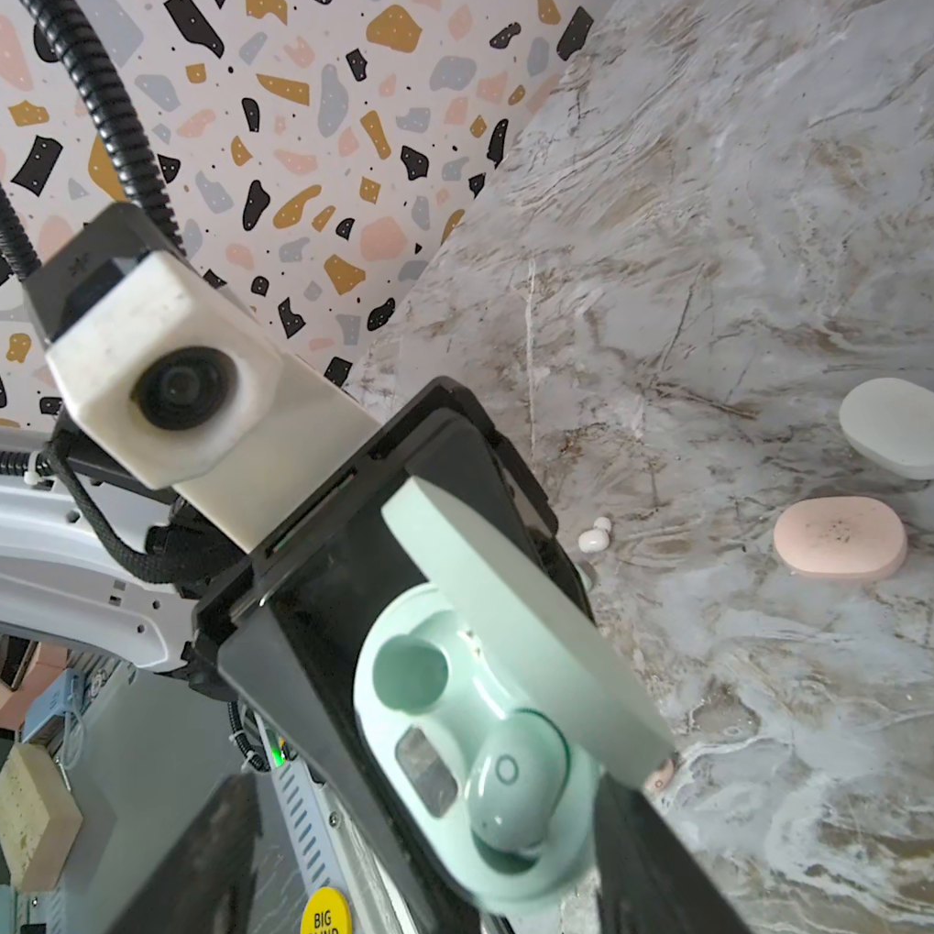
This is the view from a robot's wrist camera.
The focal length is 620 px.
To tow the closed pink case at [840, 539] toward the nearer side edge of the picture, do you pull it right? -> yes
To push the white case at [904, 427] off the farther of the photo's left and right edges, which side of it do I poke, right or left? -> right
